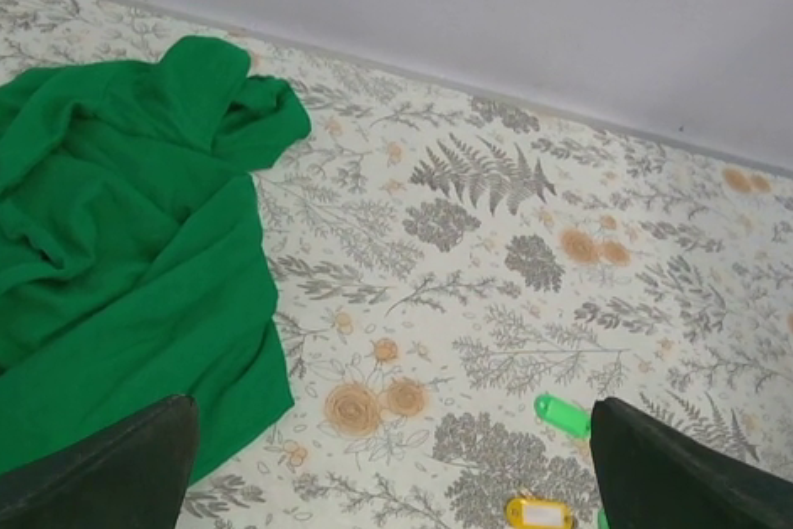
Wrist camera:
If the gripper moved sideways into the yellow tag at (527, 514), which side of the gripper, left or right, would lead into the contact, as the camera sees it?
Right
If a wipe transition reveals the image starting from the left edge, is the gripper revealed before or after the yellow tag at (527, 514)?
Before
